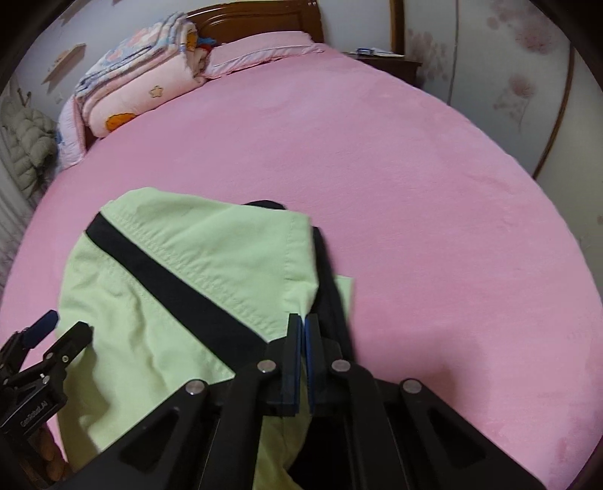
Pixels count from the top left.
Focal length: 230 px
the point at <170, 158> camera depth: 13.8 inches
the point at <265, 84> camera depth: 21.3 inches
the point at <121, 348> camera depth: 4.8 inches
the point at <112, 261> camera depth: 6.1 inches
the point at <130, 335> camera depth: 5.0 inches
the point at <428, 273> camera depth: 6.5 inches
